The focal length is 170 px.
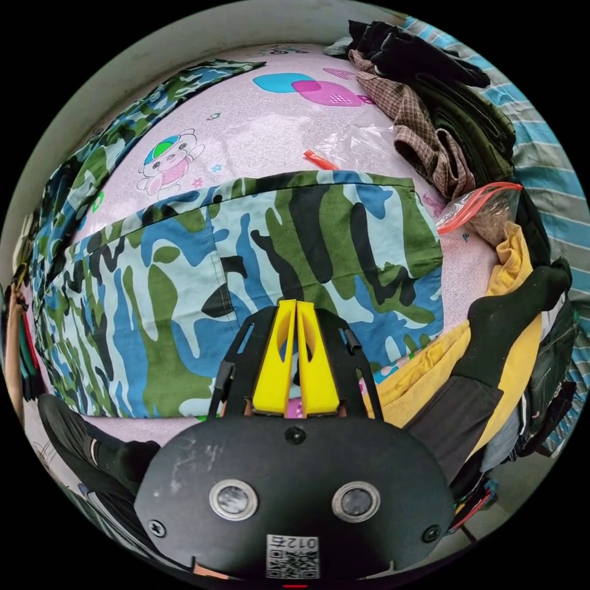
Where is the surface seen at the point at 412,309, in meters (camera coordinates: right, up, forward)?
(0.177, -0.014, 0.222)

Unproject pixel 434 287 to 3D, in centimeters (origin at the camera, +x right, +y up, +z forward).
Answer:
(22.8, 2.1, 22.3)

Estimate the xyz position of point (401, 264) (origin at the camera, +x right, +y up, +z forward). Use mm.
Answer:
(155, 51, 217)

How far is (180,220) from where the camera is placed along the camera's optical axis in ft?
0.619

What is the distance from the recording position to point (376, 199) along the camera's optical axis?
21.0 cm

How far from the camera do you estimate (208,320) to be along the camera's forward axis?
0.197m

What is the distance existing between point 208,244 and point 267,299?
10.2cm

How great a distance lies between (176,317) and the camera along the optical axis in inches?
7.56

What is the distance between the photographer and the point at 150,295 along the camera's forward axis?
0.187 m

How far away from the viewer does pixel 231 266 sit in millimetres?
198

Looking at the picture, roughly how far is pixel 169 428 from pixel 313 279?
1.081ft

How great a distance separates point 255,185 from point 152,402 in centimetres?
34.0

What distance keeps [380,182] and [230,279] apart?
0.860 ft

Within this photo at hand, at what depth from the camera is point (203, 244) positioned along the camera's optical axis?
194 mm

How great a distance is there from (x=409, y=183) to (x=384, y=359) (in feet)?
0.930

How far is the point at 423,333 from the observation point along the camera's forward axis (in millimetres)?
219

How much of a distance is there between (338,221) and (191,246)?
191mm

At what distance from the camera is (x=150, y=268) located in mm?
186
